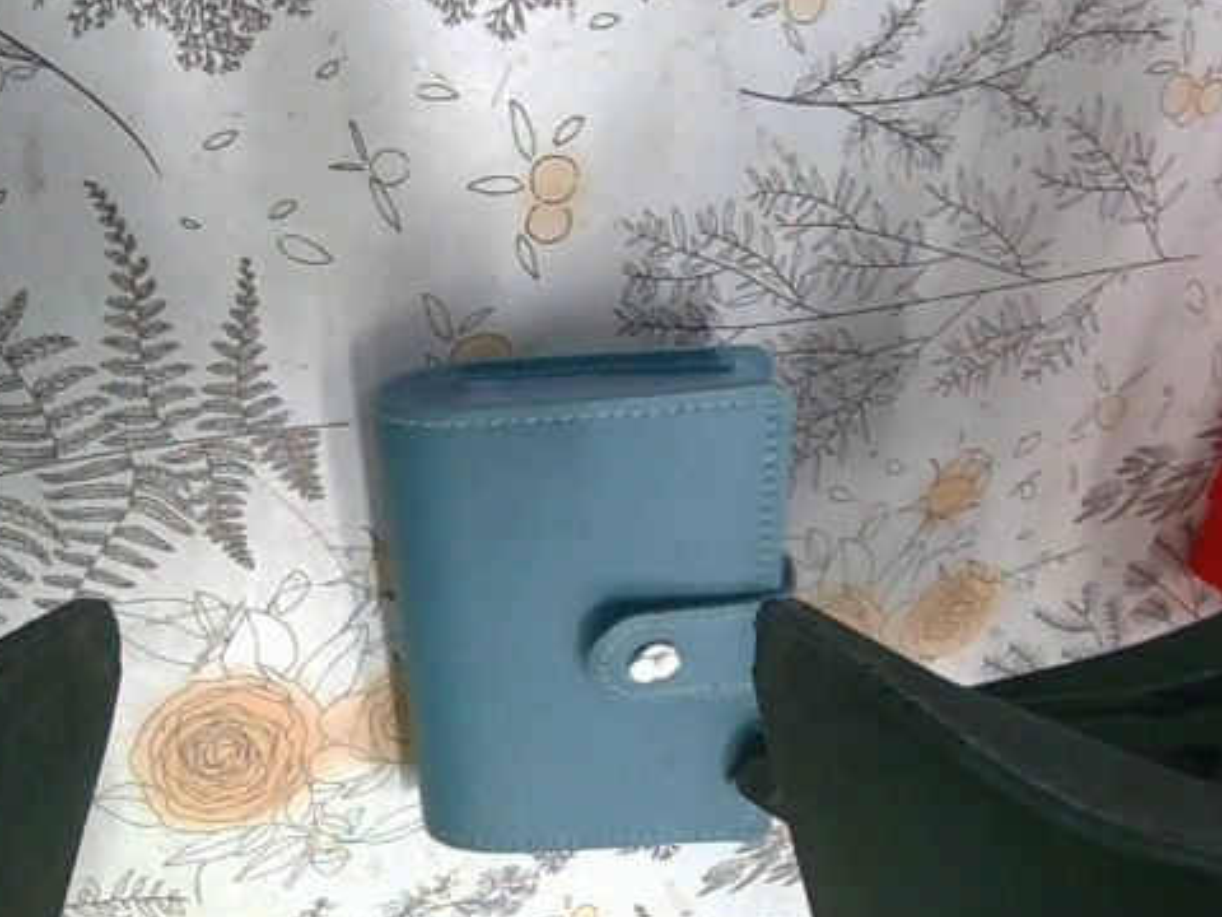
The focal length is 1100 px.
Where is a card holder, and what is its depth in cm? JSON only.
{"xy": [581, 469], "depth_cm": 19.2}
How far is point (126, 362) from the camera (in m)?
0.191
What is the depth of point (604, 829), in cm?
23.5
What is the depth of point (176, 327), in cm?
19.1
